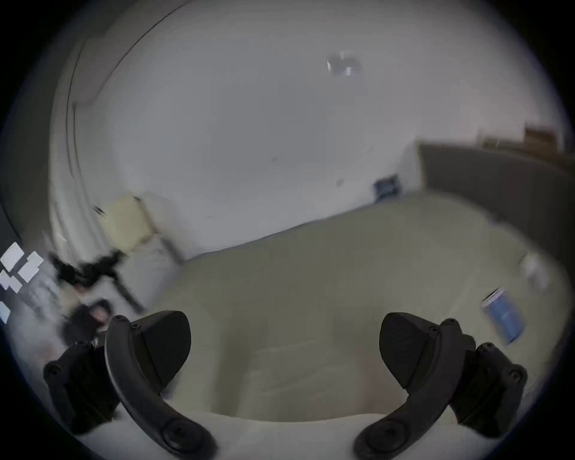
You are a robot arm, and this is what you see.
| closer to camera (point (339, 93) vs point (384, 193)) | point (339, 93) |
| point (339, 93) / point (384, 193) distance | 71.3 cm |
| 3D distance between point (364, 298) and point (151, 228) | 178.1 cm |
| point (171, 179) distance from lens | 119.0 cm |
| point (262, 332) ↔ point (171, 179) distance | 139.1 cm |
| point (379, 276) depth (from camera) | 45.5 cm |
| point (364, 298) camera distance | 41.5 cm |
